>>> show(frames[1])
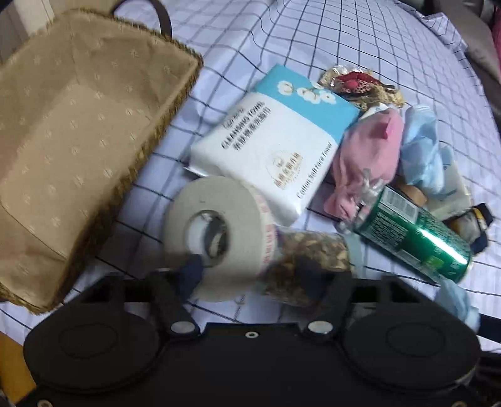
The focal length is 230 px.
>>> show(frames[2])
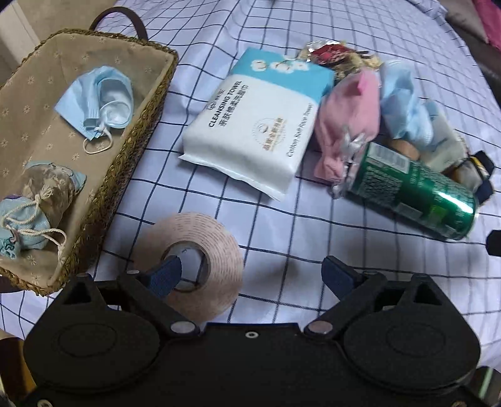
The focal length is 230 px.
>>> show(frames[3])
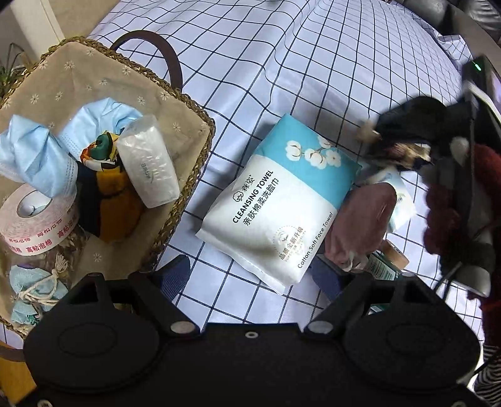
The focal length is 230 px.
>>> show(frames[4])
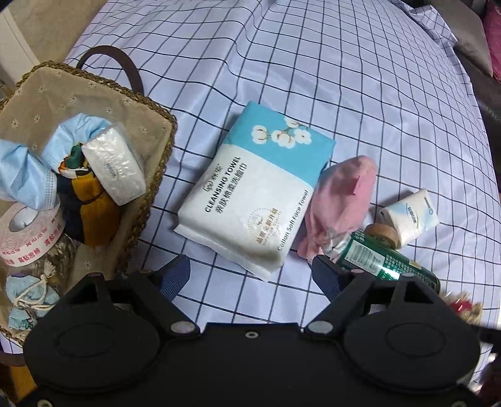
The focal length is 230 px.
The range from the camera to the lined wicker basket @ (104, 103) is 163 mm.
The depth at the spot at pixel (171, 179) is 243 mm.
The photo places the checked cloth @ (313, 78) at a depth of 271 mm.
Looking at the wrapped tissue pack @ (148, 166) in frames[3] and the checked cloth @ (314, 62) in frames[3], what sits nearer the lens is the wrapped tissue pack.
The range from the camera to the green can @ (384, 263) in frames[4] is 191 mm.
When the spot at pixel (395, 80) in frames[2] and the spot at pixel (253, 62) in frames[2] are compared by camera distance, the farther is the spot at pixel (253, 62) in frames[2].
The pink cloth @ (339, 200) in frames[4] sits 191 mm from the camera.
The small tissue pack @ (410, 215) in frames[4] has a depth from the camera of 216 mm.
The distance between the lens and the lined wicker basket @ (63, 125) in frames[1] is 173 mm.
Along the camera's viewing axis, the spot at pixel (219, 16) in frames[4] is 249 mm out.
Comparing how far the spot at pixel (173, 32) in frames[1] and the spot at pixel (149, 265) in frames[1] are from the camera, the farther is the spot at pixel (173, 32) in frames[1].
